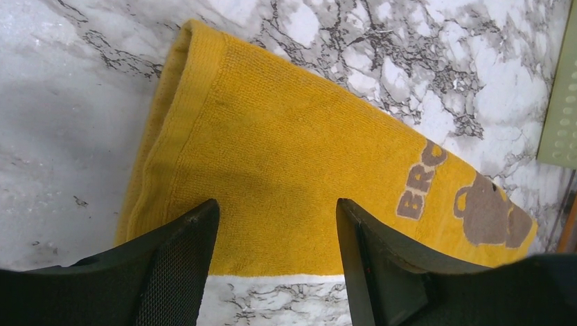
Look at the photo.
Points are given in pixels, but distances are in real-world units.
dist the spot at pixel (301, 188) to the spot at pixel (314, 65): 2.9 in
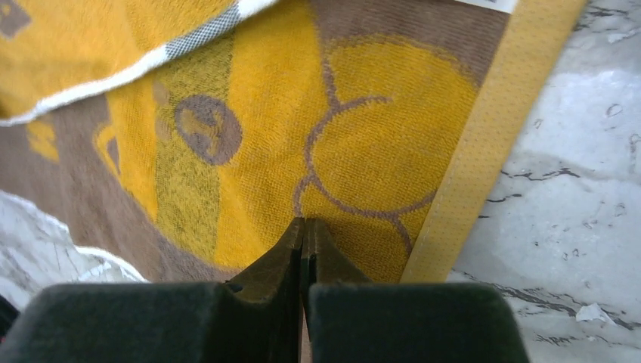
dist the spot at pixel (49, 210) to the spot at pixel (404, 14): 12.2 in
